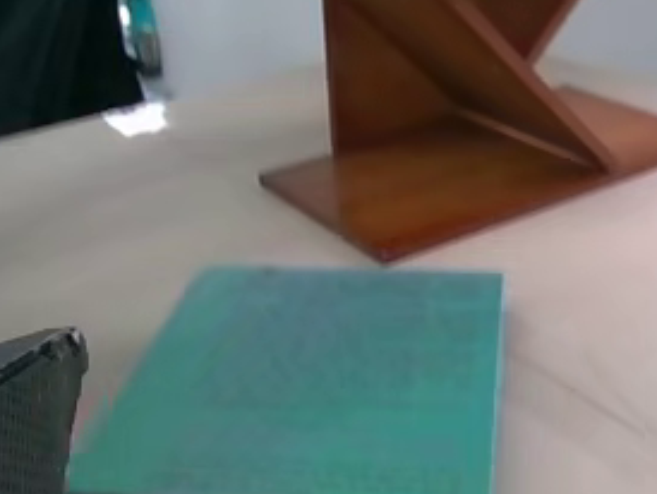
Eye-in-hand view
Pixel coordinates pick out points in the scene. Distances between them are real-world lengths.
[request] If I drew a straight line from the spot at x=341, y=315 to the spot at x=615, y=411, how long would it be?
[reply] Looks like 12.5 cm.
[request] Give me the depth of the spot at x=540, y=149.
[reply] Its depth is about 64.0 cm.
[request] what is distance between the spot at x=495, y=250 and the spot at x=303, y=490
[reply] Straight line: 23.7 cm.
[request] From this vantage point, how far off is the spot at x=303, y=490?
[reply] Roughly 32.9 cm.
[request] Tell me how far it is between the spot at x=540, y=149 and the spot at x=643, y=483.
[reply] My estimate is 33.2 cm.
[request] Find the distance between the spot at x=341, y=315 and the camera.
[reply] That's 42.9 cm.
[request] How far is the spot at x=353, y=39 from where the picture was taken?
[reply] It's about 64.7 cm away.
